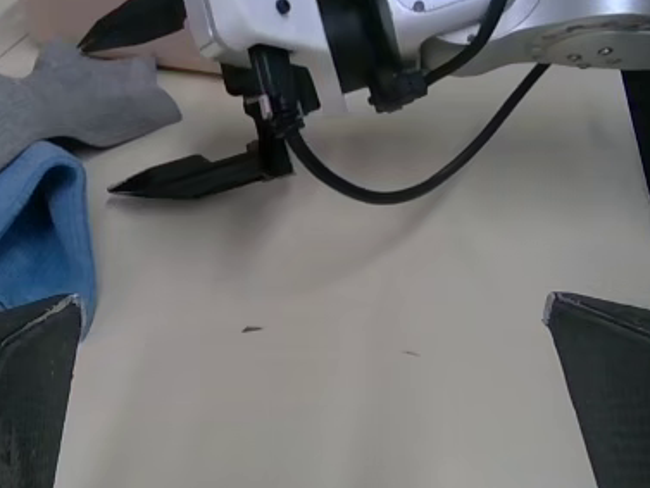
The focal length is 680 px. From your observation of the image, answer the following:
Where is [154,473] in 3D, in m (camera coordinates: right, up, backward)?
(-0.057, -0.076, -0.220)

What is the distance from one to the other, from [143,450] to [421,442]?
0.095 meters

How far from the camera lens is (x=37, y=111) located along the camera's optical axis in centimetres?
32.9

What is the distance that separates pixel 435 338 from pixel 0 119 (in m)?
0.226

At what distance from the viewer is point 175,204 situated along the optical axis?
0.326m

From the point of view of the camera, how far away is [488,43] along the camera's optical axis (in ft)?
0.918

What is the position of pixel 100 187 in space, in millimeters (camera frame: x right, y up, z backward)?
(-113, 29, -334)

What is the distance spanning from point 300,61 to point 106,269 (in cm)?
12.3

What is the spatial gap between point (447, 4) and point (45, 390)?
235mm

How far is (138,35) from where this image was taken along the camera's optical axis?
0.999ft

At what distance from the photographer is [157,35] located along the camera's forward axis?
30.6cm

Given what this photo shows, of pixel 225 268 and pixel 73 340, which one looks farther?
pixel 225 268

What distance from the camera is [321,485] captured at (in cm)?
22.2

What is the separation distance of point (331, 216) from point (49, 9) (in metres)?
0.247

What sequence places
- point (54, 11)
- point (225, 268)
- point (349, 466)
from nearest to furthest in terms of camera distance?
point (349, 466) < point (225, 268) < point (54, 11)

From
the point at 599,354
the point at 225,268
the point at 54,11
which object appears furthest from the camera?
the point at 54,11

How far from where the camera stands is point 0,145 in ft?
0.997

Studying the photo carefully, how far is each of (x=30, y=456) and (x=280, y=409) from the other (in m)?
0.173

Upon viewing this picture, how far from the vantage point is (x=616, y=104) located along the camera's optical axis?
0.419 meters

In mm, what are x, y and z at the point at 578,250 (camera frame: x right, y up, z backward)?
(113, -3, -319)

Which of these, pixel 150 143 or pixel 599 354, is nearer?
pixel 599 354

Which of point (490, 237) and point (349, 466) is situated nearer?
point (349, 466)

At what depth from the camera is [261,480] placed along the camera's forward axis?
0.222 m
